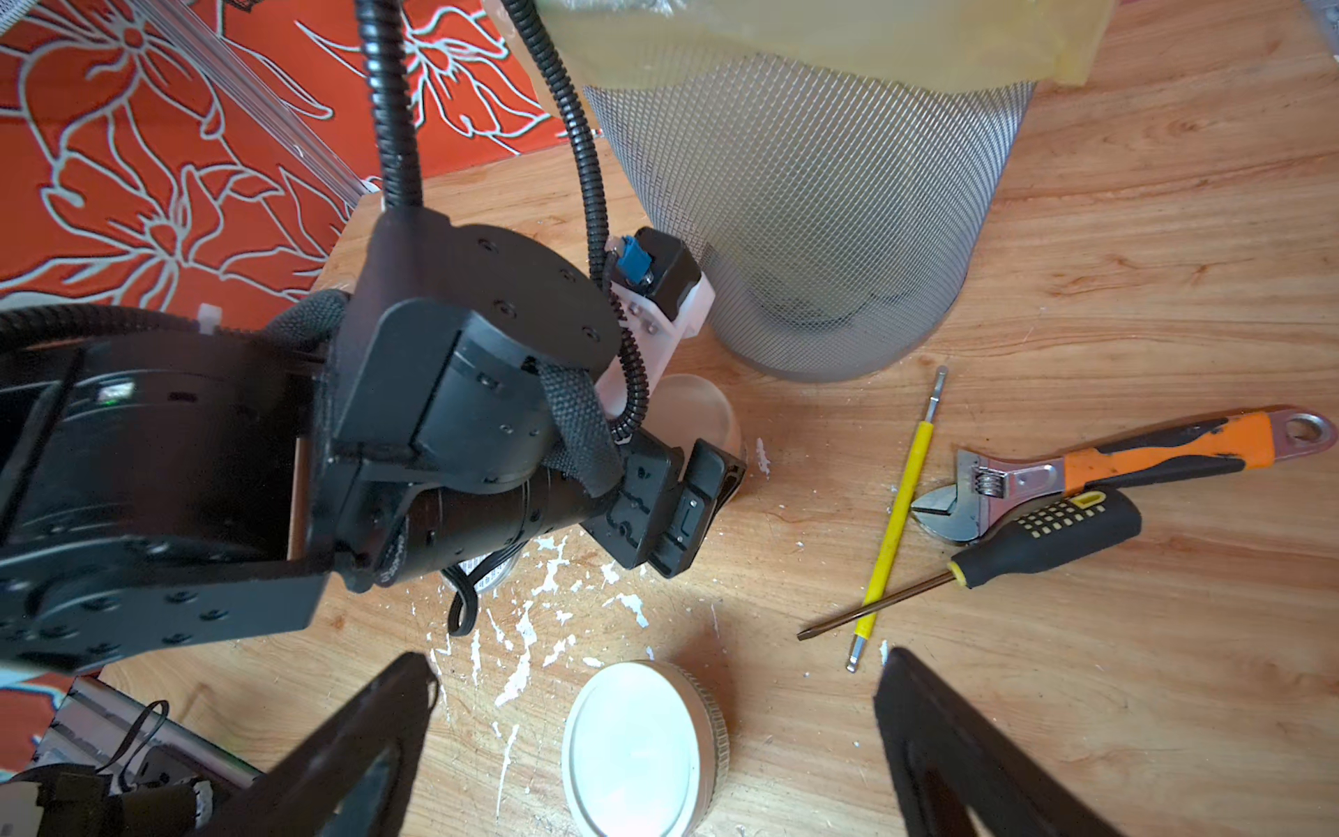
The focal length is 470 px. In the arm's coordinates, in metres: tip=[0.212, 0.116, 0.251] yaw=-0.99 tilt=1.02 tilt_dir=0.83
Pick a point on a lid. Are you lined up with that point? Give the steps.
Lid: at (644, 742)
Going straight down, the gripper lands at: (803, 685)
Error right in the image ≈ -0.074 m
Error up in the image ≈ -0.025 m
Image right, in the arm's axes = (cos(yaw), sin(yaw)) = (cos(-0.99), sin(-0.99)) = (0.549, -0.836)
Image up, in the arm's axes = (-sin(yaw), cos(yaw)) = (0.836, 0.549)
Move = error right * image right + error up * image up = -0.074 * (0.549, -0.836) + (-0.025) * (0.836, 0.549) = (-0.062, 0.048) m
Goal = tip + move = (0.212, 0.116) + (-0.062, 0.048) = (0.150, 0.164) m
Length of the move = sqrt((-0.062)^2 + 0.048^2) = 0.078 m
Lined up (within 0.02 m)? 0.078 >= 0.02, so no
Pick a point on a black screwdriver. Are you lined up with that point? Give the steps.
Black screwdriver: at (1090, 521)
Going straight down, the gripper lands at: (803, 685)
Error right in the image ≈ 0.166 m
Error up in the image ≈ 0.075 m
Image right, in the arm's axes = (cos(yaw), sin(yaw)) = (cos(-0.99), sin(-0.99)) = (0.549, -0.836)
Image up, in the arm's axes = (-sin(yaw), cos(yaw)) = (0.836, 0.549)
Move = error right * image right + error up * image up = 0.166 * (0.549, -0.836) + 0.075 * (0.836, 0.549) = (0.154, -0.098) m
Goal = tip + move = (0.212, 0.116) + (0.154, -0.098) = (0.366, 0.018) m
Length of the move = sqrt(0.154^2 + (-0.098)^2) = 0.183 m
Lined up (within 0.02 m)? 0.183 >= 0.02, so no
